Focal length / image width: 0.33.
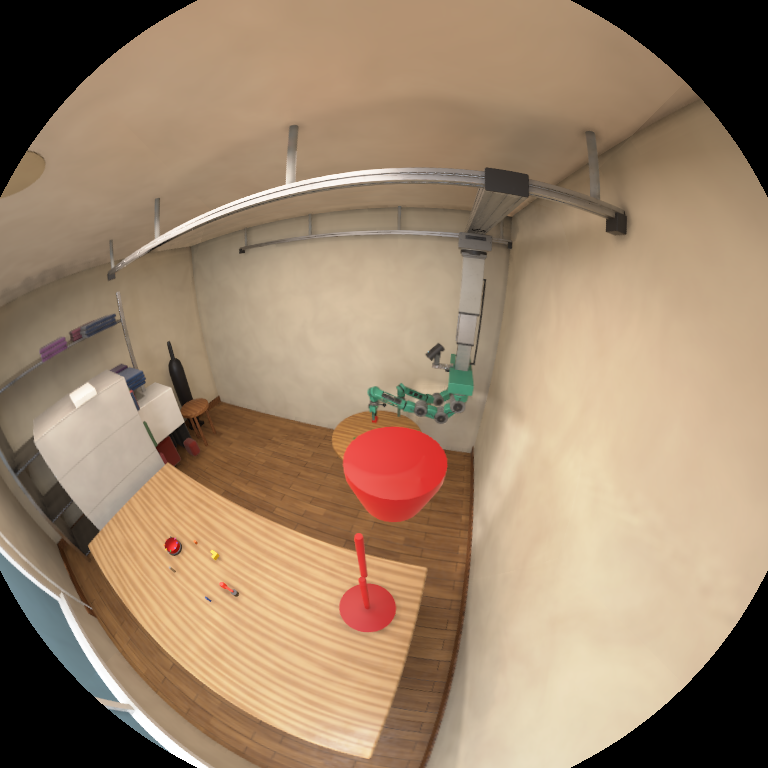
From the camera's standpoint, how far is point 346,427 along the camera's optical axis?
2531 mm

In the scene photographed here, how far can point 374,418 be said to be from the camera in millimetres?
2025

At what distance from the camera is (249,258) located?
8.558 feet

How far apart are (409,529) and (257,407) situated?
2925 mm

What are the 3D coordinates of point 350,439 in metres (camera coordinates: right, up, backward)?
(-0.315, -0.522, -2.369)

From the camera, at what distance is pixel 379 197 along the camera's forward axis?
1646 millimetres

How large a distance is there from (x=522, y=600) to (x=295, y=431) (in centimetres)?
325.1

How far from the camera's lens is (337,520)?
2.19 metres

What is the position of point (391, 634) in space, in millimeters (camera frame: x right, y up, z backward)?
(35, -1177, -799)

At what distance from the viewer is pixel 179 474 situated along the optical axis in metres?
1.55

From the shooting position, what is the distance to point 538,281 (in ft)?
4.03

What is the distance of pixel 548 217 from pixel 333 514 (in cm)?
286.4

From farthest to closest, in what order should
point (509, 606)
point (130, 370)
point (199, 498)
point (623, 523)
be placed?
1. point (130, 370)
2. point (199, 498)
3. point (509, 606)
4. point (623, 523)

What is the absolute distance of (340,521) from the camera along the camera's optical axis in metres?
2.19

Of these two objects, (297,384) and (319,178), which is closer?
(319,178)

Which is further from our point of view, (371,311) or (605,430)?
(371,311)

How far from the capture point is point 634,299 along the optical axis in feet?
1.38

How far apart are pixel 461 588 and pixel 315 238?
350.5cm

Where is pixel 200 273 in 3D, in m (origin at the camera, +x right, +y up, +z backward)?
(-2.716, 1.636, -2.884)

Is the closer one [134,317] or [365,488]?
[365,488]

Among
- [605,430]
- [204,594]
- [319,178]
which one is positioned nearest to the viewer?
[605,430]

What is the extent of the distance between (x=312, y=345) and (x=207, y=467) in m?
2.08

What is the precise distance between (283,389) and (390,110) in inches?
132.85
